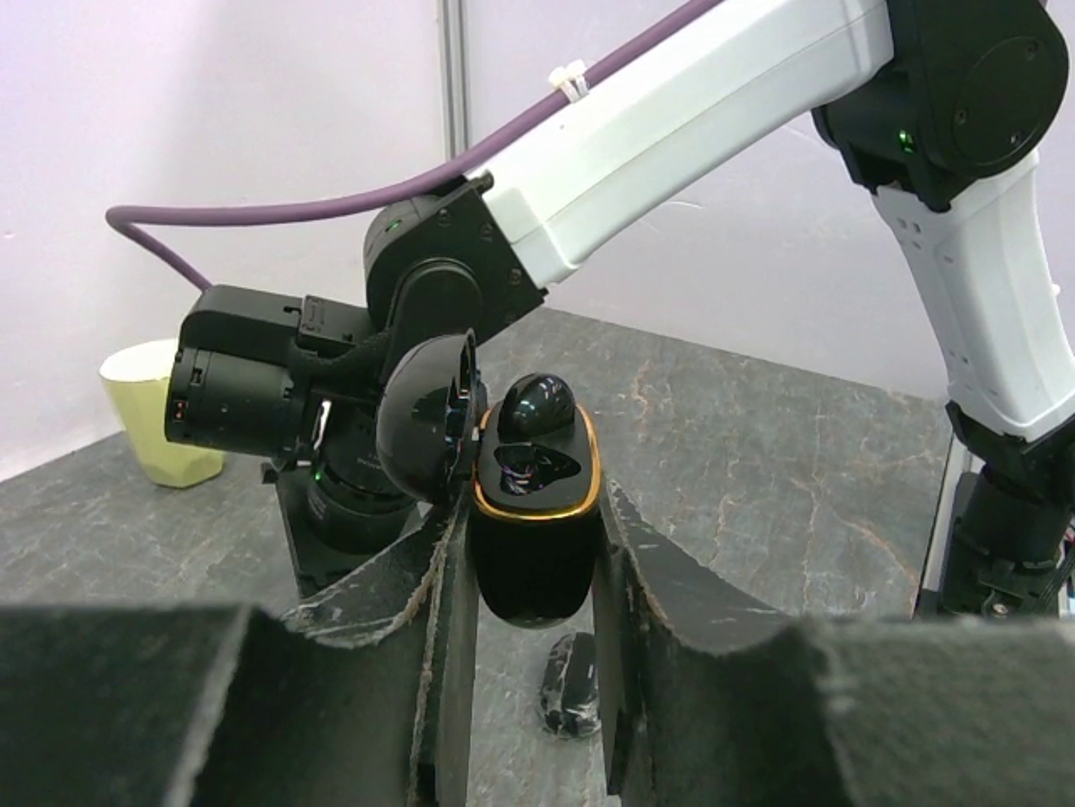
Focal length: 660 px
What is the position of the yellow cup expressed in the camera frame? Axes: x right, y down, z forward. Answer in millimeters.

(-326, -26, 519)

From the gripper camera's point of view, where exactly is the tiny black earbud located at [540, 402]? Please answer with x, y, z in millimeters using the axes x right, y down, z forward.

(-1, -1, 130)

